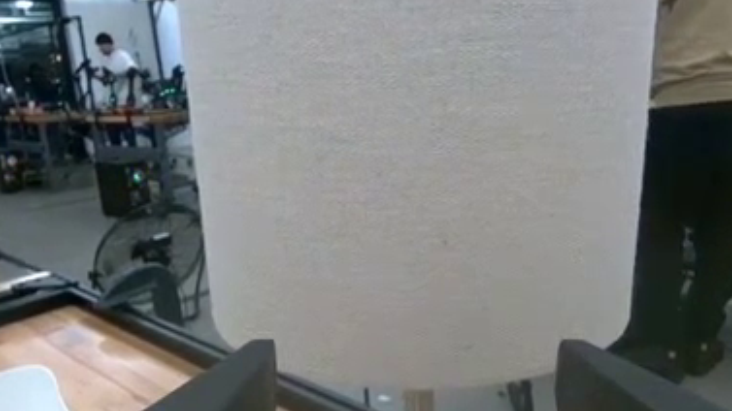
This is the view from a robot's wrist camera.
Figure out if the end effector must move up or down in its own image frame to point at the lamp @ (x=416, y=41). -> up
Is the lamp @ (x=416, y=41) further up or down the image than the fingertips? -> up
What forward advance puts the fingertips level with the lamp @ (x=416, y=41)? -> 86 millimeters
